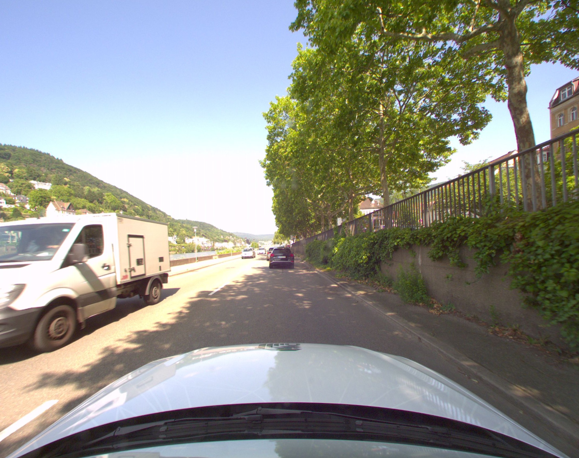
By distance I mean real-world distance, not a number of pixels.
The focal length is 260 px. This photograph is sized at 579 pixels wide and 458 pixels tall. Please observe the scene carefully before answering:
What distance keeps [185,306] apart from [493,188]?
709 cm

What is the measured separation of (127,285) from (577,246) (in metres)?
7.37

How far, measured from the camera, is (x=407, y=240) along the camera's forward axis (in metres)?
6.55

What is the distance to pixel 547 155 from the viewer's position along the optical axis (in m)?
3.71

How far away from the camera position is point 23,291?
398 centimetres

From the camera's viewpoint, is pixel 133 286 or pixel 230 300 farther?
pixel 230 300

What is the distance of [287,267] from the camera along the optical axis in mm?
19341

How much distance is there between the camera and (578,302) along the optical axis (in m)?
2.78

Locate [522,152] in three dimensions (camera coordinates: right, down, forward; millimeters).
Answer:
(3366, -1086, 4025)

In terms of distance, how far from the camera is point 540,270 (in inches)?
125

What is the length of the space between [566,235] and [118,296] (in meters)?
7.26

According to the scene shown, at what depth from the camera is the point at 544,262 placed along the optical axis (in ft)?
10.0

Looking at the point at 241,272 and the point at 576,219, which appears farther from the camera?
the point at 241,272

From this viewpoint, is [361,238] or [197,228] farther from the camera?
[197,228]

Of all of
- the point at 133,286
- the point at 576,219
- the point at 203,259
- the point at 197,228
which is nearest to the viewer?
the point at 576,219

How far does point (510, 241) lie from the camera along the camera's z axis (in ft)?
12.4

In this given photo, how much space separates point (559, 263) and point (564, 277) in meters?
0.19

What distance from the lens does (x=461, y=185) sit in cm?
525

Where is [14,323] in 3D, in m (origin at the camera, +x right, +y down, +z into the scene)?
(-4.40, 1.49, 3.82)

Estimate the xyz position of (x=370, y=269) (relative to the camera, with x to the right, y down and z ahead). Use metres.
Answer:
(2.91, 1.44, 9.46)

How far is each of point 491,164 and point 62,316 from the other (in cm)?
760

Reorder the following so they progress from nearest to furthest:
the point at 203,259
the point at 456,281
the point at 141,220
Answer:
the point at 456,281 → the point at 141,220 → the point at 203,259

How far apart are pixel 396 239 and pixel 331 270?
25.0ft
